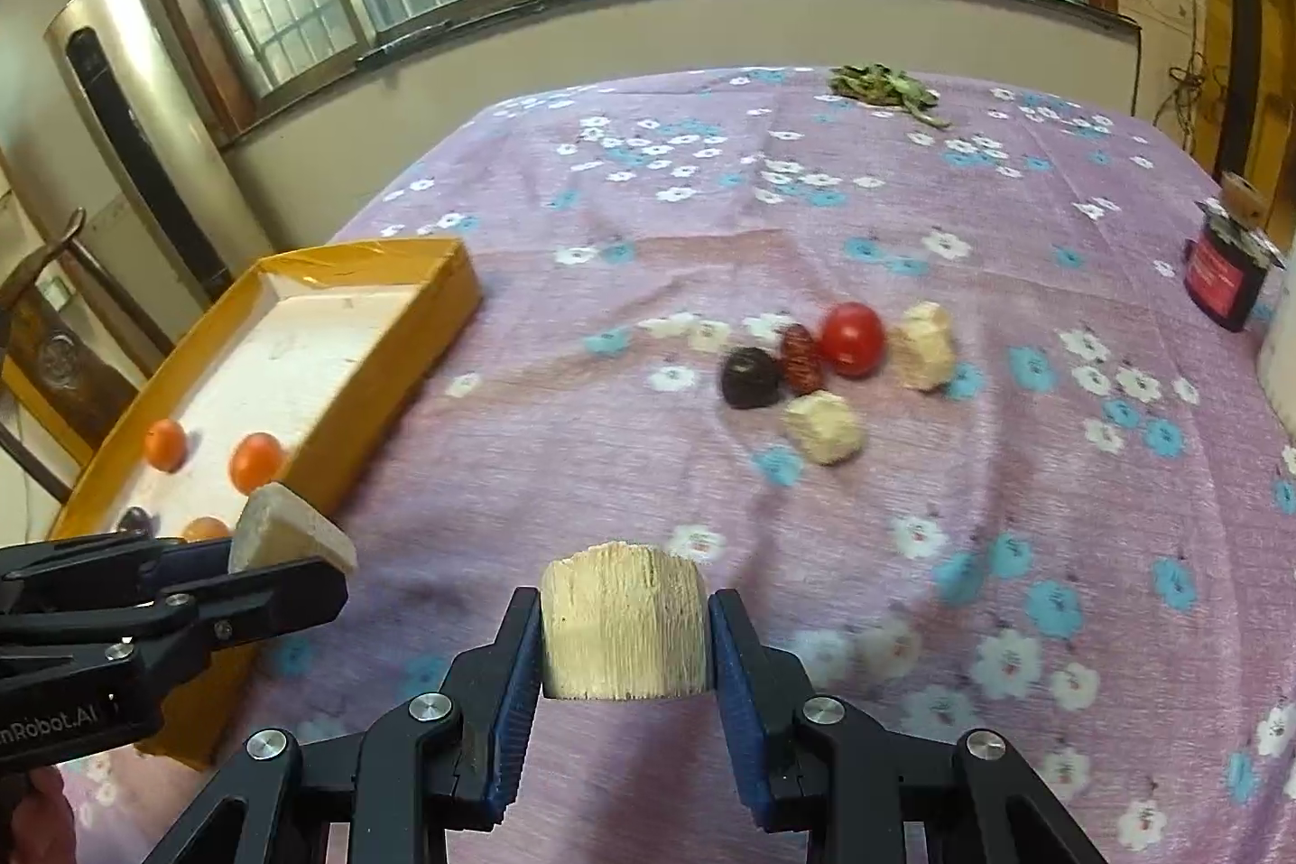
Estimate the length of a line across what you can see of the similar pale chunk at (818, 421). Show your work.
Real size ~ 2.6 cm
Edge pixels: (804, 396), (841, 460)
Apparent size = sqrt((841 - 804)**2 + (460 - 396)**2) = 74 px
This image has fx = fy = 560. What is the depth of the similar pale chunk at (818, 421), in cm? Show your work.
Distance from the camera = focal length * real size / apparent size = 560 * 2.6 / 74 = 19.7 cm
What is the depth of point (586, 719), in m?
0.159
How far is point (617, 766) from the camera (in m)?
0.148
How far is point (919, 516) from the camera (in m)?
0.171
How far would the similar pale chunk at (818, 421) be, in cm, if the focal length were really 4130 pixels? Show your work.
Distance from the camera = focal length * real size / apparent size = 4130 * 2.6 / 74 = 145.1 cm
